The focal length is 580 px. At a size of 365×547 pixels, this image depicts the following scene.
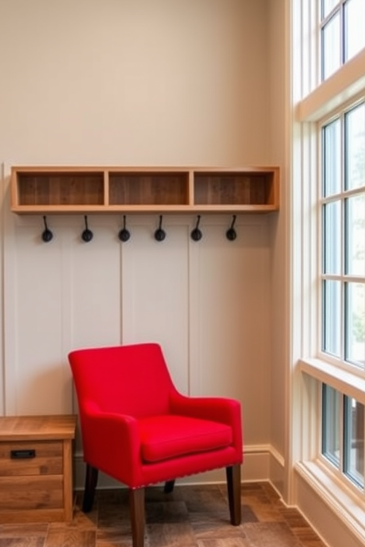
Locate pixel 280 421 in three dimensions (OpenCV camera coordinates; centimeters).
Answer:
(55, 84, 325)

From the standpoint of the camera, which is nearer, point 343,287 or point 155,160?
point 343,287

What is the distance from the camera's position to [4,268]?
130 inches

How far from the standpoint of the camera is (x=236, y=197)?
344 centimetres

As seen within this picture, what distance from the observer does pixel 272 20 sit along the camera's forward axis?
338 cm

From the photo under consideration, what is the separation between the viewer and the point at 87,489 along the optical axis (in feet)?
9.86

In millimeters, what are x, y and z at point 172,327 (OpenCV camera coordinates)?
(-59, 320, 3421)

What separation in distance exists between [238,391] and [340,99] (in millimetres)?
1764

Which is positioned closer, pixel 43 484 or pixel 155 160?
pixel 43 484

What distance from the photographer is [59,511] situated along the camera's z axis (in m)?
2.90

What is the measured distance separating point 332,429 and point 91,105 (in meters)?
2.23

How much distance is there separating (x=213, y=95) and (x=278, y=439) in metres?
2.04

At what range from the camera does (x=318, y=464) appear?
298 cm

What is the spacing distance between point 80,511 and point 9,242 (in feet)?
5.02

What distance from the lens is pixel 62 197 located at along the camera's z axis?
10.8ft

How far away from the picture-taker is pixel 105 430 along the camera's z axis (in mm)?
2733

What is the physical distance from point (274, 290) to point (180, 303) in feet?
1.84

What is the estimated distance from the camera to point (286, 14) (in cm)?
311

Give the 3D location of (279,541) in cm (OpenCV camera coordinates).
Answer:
(46, 126, 268)

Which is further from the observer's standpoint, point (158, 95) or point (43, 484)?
point (158, 95)

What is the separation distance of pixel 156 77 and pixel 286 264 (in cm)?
135
